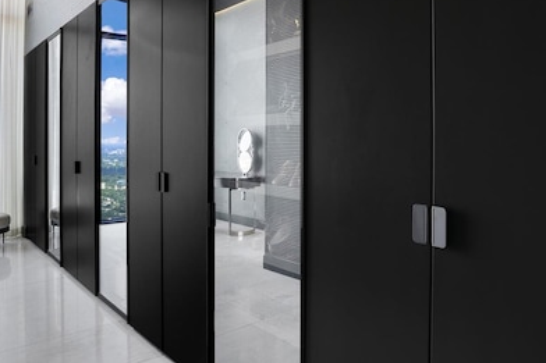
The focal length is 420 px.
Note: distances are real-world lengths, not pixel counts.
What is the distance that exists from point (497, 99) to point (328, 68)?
692 millimetres

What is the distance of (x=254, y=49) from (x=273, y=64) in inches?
7.6

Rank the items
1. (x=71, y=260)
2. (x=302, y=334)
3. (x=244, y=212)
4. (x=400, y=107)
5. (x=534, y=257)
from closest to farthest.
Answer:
(x=534, y=257)
(x=400, y=107)
(x=302, y=334)
(x=244, y=212)
(x=71, y=260)

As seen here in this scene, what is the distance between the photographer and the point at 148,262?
320 centimetres

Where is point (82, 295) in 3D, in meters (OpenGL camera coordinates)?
(-1.90, -1.13, -4.12)

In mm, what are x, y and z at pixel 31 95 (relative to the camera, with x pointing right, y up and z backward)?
(-3716, 1325, -6004)

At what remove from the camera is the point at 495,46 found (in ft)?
4.27

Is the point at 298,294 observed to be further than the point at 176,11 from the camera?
No

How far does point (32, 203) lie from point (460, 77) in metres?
6.30

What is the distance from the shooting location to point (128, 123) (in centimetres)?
340

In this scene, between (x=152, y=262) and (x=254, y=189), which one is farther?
(x=152, y=262)

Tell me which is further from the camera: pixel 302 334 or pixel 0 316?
pixel 0 316

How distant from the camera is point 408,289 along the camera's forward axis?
5.23 ft

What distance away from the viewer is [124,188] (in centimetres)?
351

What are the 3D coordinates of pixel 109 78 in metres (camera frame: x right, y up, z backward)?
(-1.55, 0.98, -3.74)

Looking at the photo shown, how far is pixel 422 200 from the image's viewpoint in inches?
59.9

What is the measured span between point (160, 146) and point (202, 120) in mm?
578

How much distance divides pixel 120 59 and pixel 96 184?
49.2 inches

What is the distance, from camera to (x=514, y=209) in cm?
132

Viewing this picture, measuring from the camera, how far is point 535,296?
4.27ft

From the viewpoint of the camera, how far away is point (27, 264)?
5.07 metres

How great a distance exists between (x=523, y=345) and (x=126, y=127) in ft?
10.0

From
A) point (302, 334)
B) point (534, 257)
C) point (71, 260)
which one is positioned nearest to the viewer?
point (534, 257)
